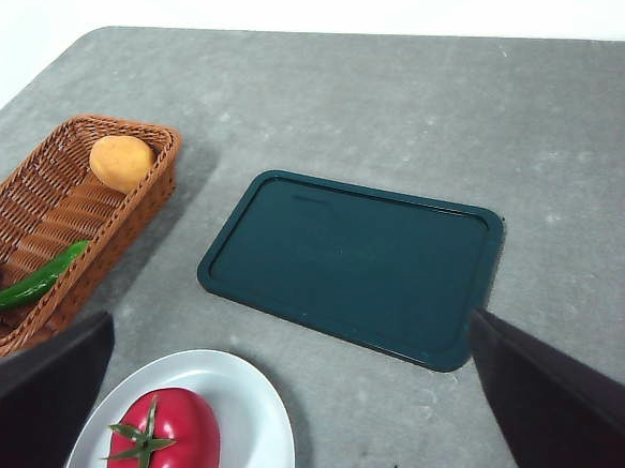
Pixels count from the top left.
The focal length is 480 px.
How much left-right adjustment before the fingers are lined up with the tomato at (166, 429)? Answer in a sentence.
To be in line with the tomato at (166, 429), the fingertips should slide 3.4 in to the left.
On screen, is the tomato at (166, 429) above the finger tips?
No.
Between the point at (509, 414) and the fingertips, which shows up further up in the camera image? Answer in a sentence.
In the camera image, the fingertips appear further up.
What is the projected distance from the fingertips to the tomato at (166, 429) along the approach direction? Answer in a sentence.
Along the tool axis, the tomato at (166, 429) sits beyond the tool tip by 6.1 in.
